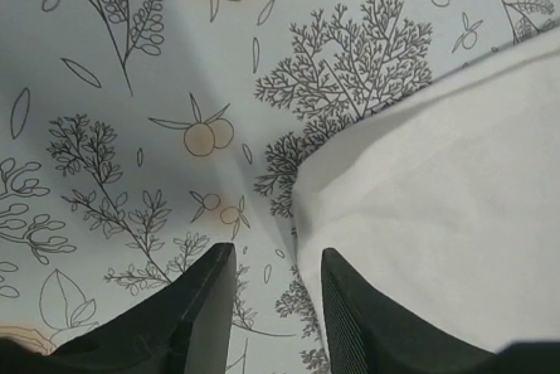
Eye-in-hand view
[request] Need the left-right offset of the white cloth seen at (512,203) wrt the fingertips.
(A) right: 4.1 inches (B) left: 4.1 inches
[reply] A
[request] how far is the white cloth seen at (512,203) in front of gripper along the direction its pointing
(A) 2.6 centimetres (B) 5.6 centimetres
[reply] B
